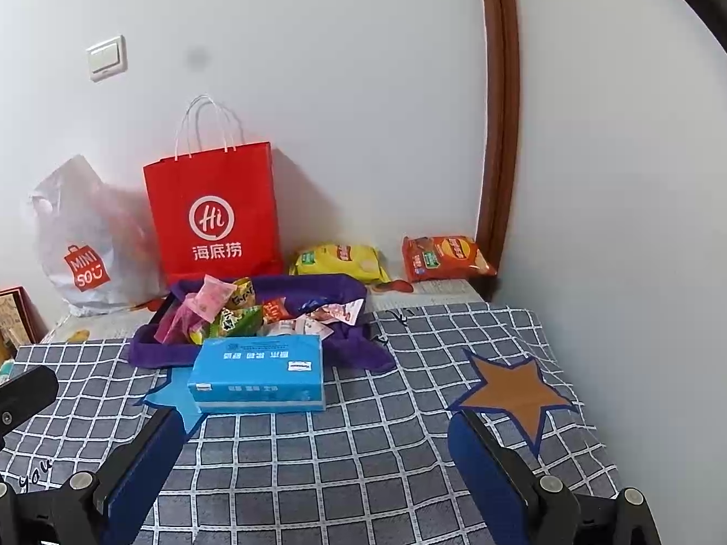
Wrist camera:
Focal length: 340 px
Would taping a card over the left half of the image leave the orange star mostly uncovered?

yes

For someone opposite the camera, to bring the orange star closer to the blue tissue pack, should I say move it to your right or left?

right

